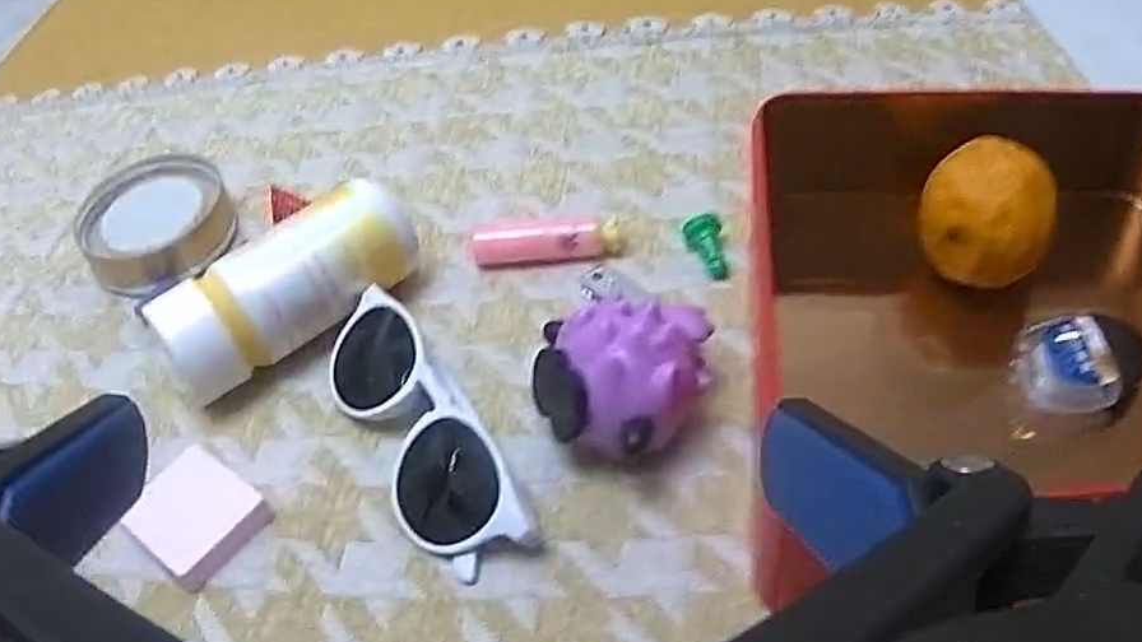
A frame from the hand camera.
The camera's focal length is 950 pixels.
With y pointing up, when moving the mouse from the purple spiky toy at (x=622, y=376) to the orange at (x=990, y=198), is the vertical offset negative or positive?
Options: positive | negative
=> positive
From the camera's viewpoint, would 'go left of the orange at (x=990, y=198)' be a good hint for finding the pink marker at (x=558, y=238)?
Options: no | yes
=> yes
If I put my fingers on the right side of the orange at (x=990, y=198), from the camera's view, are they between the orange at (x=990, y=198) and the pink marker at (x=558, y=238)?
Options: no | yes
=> no
